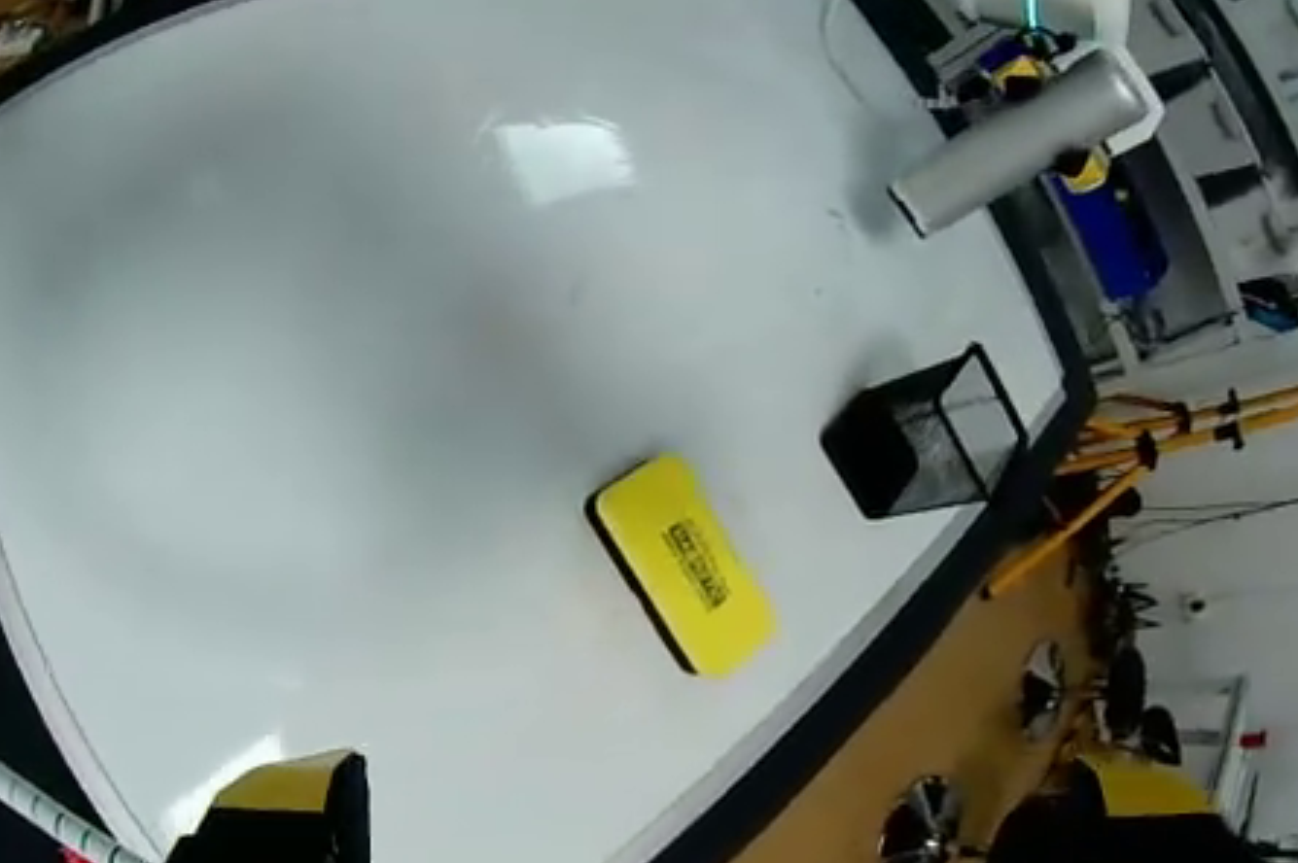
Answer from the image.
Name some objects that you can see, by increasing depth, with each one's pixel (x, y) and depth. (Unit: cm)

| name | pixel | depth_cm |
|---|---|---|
| yellow whiteboard eraser | [678, 558] | 29.3 |
| black mesh pen holder | [943, 435] | 32.3 |

